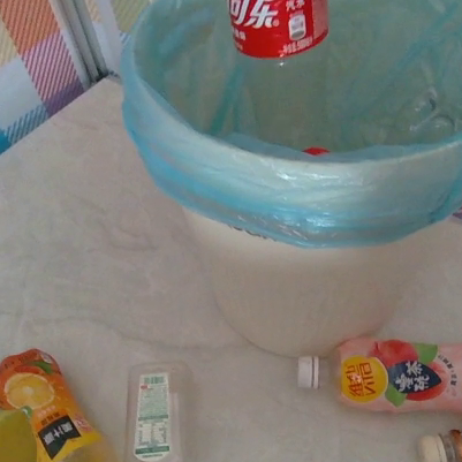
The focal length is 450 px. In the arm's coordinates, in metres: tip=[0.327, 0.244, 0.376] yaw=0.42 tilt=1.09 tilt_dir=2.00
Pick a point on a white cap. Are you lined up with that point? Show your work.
White cap: at (431, 449)
Where the gripper would land if lowered straight down: below the image
Gap right in the image ≈ 0.149 m
Gap up in the image ≈ 0.077 m
Image right, in the arm's axes = (cos(yaw), sin(yaw)) = (cos(0.42), sin(0.42)) = (0.913, 0.408)
Image up, in the arm's axes = (-sin(yaw), cos(yaw)) = (-0.408, 0.913)
Move = gap right × image right + gap up × image up = 0.149 × (0.913, 0.408) + 0.077 × (-0.408, 0.913) = (0.105, 0.131) m
Goal = tip + move = (0.327, 0.244) + (0.105, 0.131) = (0.432, 0.375) m
Distance to move = √(0.105² + 0.131²) = 0.168 m
Lined up (within 0.02 m)? 0.168 ≥ 0.02, so no
